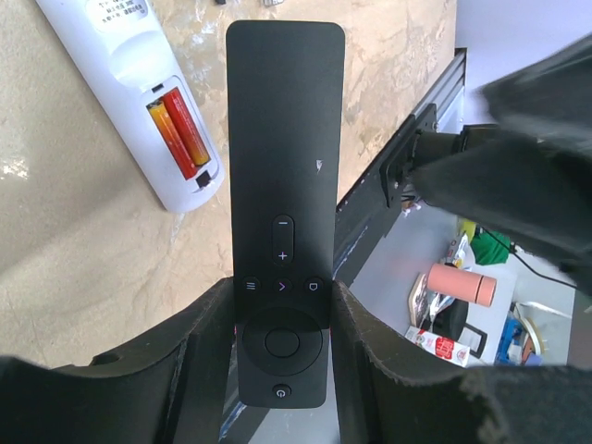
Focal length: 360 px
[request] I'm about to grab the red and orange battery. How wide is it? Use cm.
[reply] About 1.9 cm.
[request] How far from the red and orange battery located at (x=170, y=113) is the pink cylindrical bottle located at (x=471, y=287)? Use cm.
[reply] About 75.9 cm.
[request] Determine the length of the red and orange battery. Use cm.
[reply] About 4.1 cm.
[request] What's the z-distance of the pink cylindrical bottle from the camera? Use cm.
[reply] About 77.6 cm.
